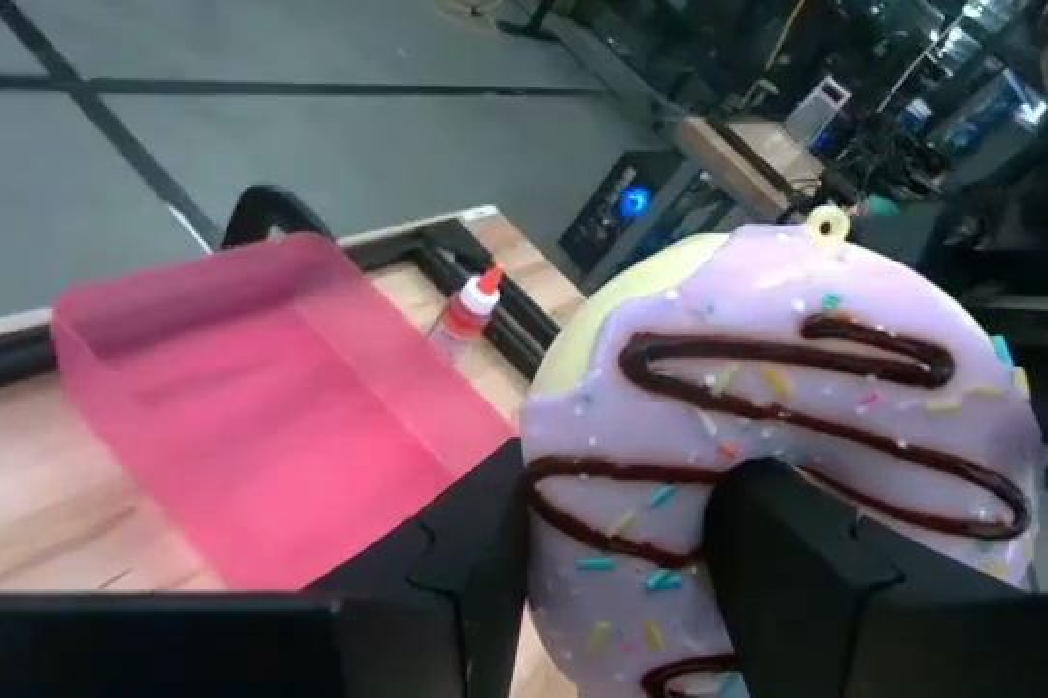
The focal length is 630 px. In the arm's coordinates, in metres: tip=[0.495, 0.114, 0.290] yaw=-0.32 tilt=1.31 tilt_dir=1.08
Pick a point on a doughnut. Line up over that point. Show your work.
Doughnut: pixel (792, 436)
Going straight down, the gripper lands at: (620, 464)
Error right in the picture ≈ 0.009 m
Error up in the picture ≈ -0.013 m (as if seen from straight overhead; perspective puts the point's pixel above the landing spot)
Picture right, in the arm's axes = (cos(yaw), sin(yaw)) = (cos(-0.32), sin(-0.32)) = (0.949, -0.315)
Picture up, in the arm's axes = (-sin(yaw), cos(yaw)) = (0.315, 0.949)
Move = error right · picture right + error up · picture up = 0.009 · (0.949, -0.315) + (-0.013) · (0.315, 0.949) = (0.004, -0.015) m
Target = tip + move = (0.495, 0.114) + (0.004, -0.015) = (0.499, 0.099) m
Distance to move = √(0.004² + (-0.015)²) = 0.016 m
Already lined up (within 0.02 m)? 0.016 < 0.02, so yes
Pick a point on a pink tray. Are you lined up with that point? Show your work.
Pink tray: pixel (267, 426)
Going straight down, the gripper lands at: (620, 464)
Error right in the picture ≈ -0.060 m
Error up in the picture ≈ 0.222 m
Picture right, in the arm's axes = (cos(yaw), sin(yaw)) = (cos(-0.32), sin(-0.32)) = (0.949, -0.315)
Picture up, in the arm's axes = (-sin(yaw), cos(yaw)) = (0.315, 0.949)
Move = error right · picture right + error up · picture up = -0.060 · (0.949, -0.315) + 0.222 · (0.315, 0.949) = (0.013, 0.230) m
Target = tip + move = (0.495, 0.114) + (0.013, 0.230) = (0.508, 0.344) m
Distance to move = √(0.013² + 0.230²) = 0.230 m
Lined up (within 0.02 m)? 0.230 ≥ 0.02, so no
